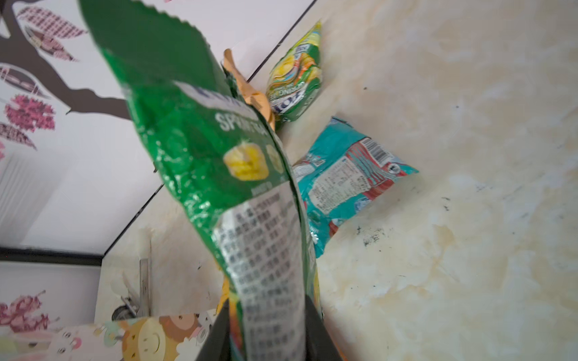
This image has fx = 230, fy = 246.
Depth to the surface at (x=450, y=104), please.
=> 0.258 m or so.
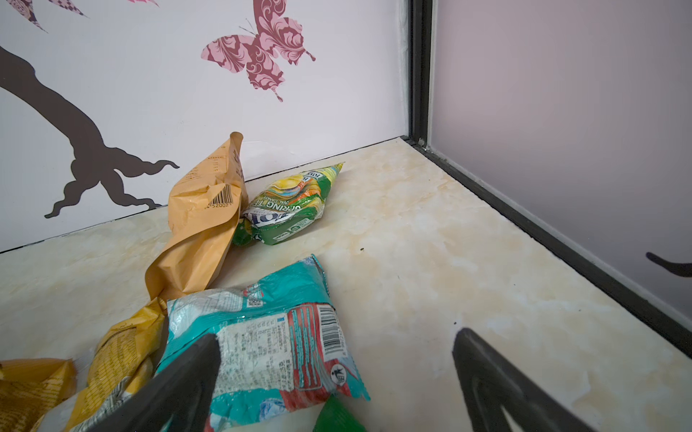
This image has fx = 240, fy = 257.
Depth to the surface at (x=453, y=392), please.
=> 0.159 m or so.
